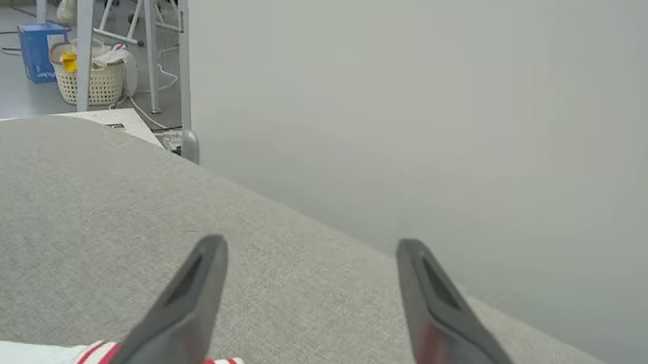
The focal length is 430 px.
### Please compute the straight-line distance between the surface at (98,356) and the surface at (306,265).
15.4 cm

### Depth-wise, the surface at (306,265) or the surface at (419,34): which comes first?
the surface at (306,265)

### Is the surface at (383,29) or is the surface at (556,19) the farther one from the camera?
the surface at (383,29)

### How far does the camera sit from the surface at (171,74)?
167.6 cm

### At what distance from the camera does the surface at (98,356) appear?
22.1 cm

